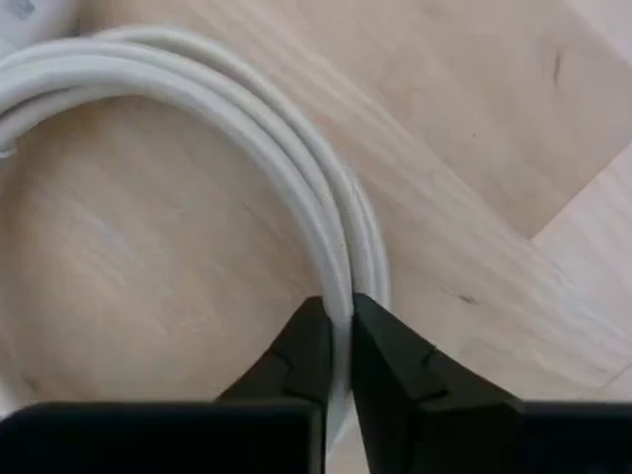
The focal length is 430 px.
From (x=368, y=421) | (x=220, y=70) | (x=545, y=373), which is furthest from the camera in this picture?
(x=545, y=373)

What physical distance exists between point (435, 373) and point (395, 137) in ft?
0.24

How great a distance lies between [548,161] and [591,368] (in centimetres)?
6.1

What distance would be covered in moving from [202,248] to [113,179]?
1.35 inches

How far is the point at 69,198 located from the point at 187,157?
0.04m

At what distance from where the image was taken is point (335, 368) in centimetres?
9.4

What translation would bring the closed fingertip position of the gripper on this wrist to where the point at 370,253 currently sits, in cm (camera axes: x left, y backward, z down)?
(-0.9, -0.1, -1.5)

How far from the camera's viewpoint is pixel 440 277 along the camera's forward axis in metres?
0.12

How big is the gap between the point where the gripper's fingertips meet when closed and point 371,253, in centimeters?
1.8

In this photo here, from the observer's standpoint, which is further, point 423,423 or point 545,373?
point 545,373

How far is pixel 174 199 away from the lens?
0.13 meters

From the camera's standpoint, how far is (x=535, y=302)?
0.12 meters

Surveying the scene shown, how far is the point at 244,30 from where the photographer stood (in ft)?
0.39

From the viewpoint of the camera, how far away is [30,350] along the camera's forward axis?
138 mm

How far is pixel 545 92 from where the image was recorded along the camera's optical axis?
11.5cm

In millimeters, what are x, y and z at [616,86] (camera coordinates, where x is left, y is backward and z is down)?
(-78, -114, -39)

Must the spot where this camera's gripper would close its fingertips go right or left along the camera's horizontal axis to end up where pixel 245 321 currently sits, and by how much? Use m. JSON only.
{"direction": "left", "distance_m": 0.027}

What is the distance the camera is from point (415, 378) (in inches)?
2.54

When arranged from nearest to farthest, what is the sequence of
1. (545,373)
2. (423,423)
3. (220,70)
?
(423,423) < (220,70) < (545,373)

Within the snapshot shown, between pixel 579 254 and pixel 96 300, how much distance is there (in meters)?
0.15

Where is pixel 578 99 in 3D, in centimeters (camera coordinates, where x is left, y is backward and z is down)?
(-6.9, -11.5, -3.6)

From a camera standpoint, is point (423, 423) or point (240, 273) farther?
point (240, 273)

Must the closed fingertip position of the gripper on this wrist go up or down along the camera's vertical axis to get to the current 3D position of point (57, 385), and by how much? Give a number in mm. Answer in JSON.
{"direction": "down", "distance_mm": 31}

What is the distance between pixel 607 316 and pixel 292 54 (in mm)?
115

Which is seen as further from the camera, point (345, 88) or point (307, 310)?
point (345, 88)

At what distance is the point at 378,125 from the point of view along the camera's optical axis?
0.392ft

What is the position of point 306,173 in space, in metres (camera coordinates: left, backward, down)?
(0.003, -0.102, -0.015)
